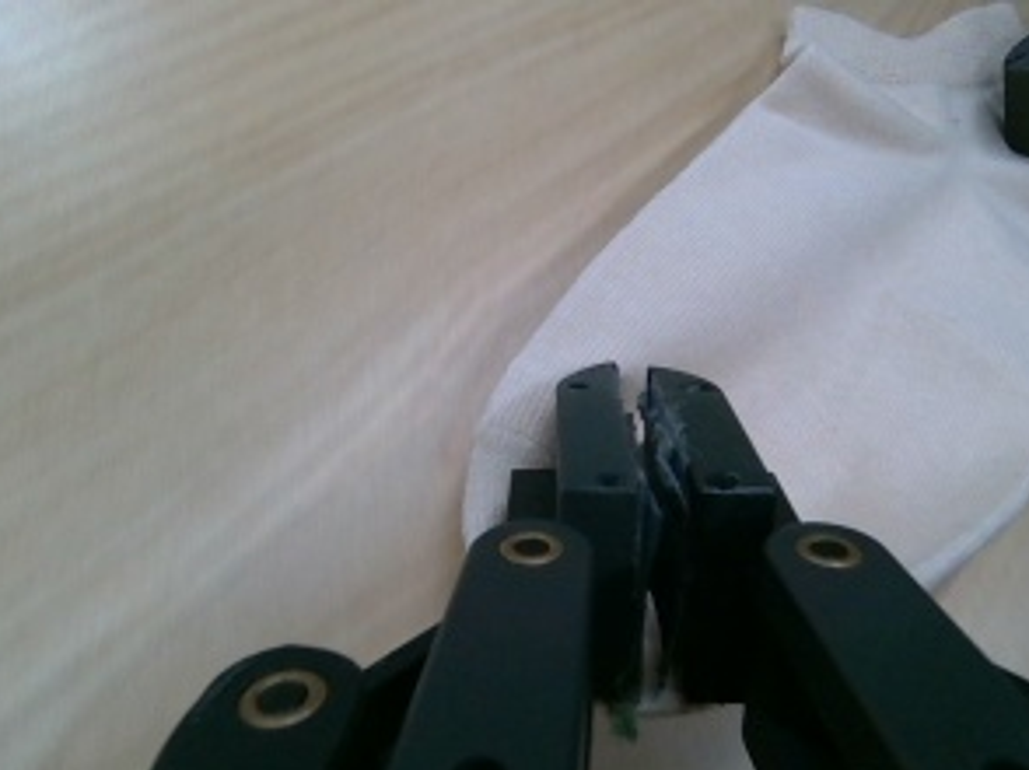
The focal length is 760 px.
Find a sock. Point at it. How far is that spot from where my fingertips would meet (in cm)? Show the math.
Where the fingertips would meet: pixel (621, 470), depth ≈ 11.4 cm
Sock: pixel (869, 267), depth ≈ 14.0 cm
Ahead = object depth − fingertip depth = 14.0 − 11.4 = 2.6 cm
Right of the fingertips ≈ 4.8 cm
Down from the fingertips ≈ -3.6 cm
Total distance = √(ahead² + right² + down²) = √(2.6² + 4.8² + (-3.6)²) = 6.5 cm
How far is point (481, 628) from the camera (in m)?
0.062
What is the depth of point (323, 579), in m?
0.098
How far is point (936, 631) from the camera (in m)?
0.061
